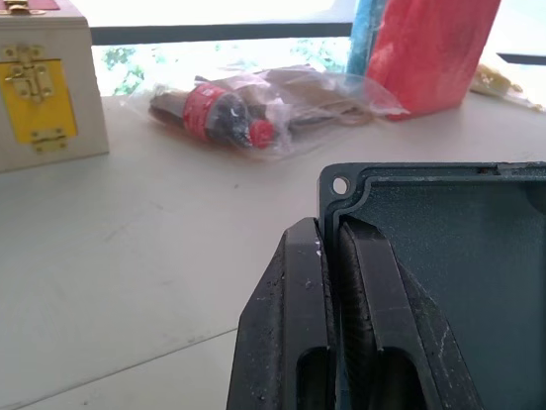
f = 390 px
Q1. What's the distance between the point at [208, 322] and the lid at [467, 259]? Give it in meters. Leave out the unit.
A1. 0.199

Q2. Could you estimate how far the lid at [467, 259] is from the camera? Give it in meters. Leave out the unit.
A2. 0.102

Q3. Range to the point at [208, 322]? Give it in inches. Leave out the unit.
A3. 10.4

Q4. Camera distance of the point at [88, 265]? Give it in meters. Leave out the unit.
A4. 0.299

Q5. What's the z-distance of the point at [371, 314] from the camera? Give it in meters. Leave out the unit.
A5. 0.061

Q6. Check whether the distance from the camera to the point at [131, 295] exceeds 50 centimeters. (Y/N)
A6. N

